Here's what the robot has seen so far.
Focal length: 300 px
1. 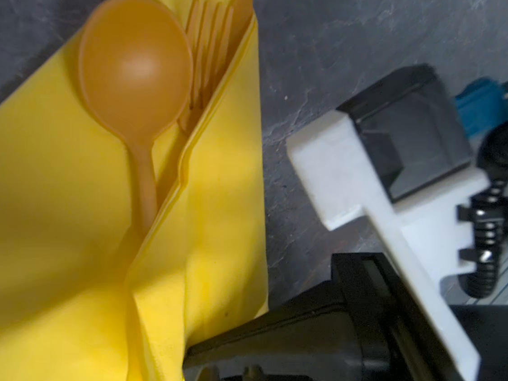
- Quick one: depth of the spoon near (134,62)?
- 10.4 centimetres.
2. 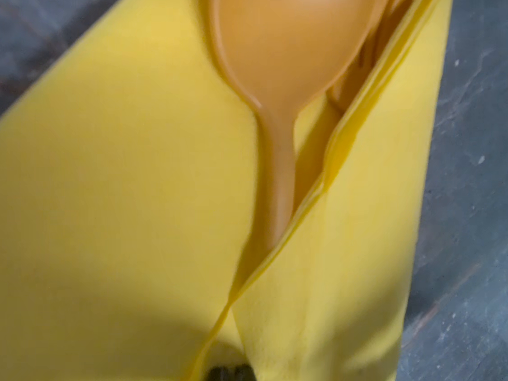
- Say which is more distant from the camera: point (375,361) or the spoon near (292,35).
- Point (375,361).
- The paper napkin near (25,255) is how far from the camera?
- 5.8 centimetres.
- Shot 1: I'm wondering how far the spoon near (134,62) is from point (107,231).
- 6.0 centimetres.
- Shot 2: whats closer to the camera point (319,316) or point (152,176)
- Point (152,176).
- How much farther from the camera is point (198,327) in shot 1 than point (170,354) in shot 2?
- 6.0 centimetres.
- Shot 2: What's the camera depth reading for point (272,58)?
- 7.1 centimetres.
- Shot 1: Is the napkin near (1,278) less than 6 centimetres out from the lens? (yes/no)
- No.
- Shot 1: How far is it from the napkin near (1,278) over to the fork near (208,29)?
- 11.7 centimetres.
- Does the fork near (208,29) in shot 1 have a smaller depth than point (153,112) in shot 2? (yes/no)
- No.
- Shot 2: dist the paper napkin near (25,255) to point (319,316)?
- 8.4 centimetres.
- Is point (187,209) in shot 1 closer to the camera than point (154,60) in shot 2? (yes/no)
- No.
